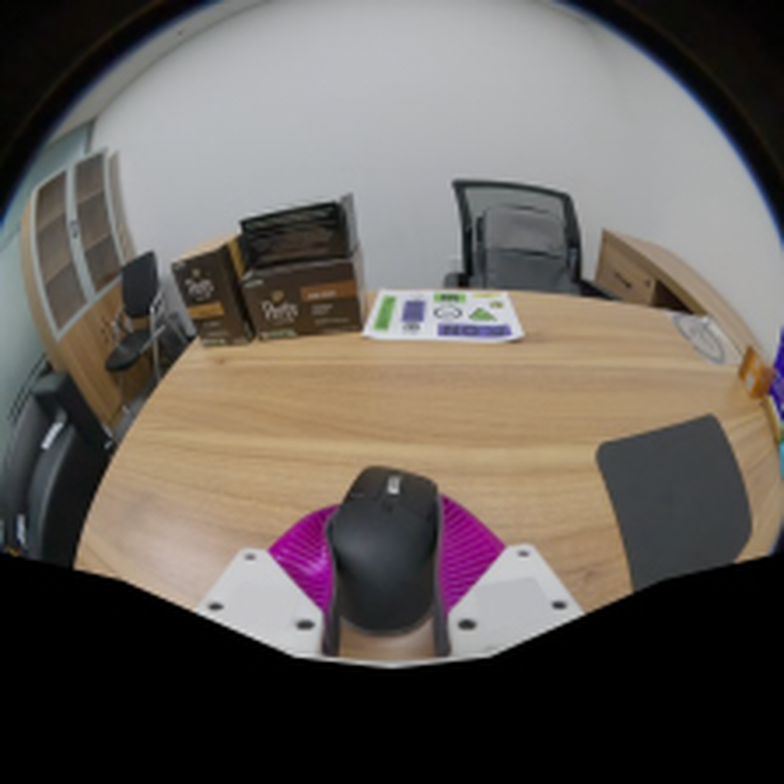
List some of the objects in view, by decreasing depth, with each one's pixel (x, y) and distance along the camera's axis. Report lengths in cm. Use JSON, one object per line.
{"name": "black chair", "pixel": [516, 236], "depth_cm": 71.7}
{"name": "white sticker sheet", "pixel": [449, 316], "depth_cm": 39.9}
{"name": "brown cardboard coffee box", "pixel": [309, 299], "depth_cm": 35.3}
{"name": "brown cardboard coffee box", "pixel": [208, 278], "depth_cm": 32.1}

